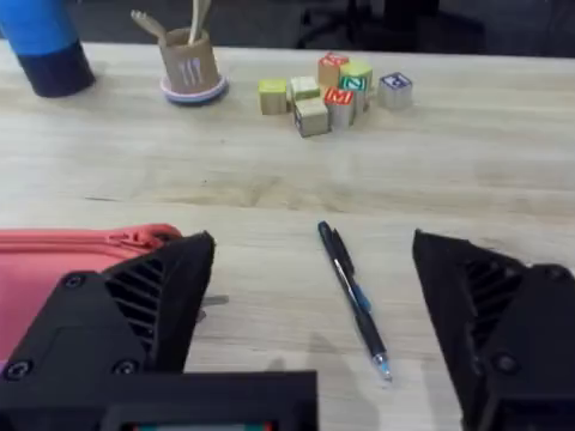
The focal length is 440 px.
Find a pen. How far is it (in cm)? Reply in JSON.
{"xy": [350, 293], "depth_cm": 33.7}
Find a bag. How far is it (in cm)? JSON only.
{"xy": [5, 287], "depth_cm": 26.2}
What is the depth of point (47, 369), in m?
0.106
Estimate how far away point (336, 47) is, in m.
2.451
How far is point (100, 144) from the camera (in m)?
0.478
